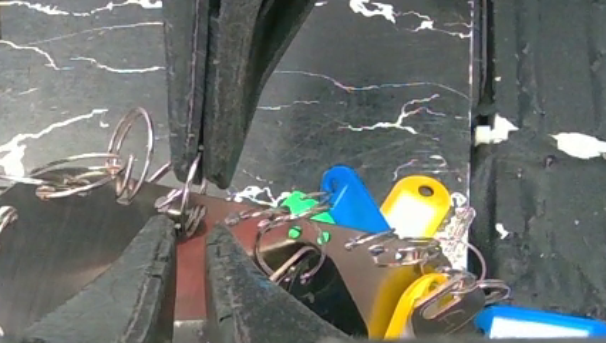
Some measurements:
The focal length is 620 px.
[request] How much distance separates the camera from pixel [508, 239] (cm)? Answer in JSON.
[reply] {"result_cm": 24.9}
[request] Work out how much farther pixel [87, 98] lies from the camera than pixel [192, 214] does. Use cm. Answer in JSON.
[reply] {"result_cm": 13.0}
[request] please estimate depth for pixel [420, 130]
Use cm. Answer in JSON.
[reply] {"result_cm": 26.8}
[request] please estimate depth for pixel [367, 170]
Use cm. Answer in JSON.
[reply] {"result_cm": 25.8}
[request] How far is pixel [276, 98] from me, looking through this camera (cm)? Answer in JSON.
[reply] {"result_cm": 27.4}
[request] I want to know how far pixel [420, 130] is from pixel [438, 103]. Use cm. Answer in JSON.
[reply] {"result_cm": 1.6}
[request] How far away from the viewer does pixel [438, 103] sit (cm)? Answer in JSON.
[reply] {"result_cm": 27.5}
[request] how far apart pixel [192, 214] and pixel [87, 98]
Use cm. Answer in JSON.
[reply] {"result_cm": 15.6}
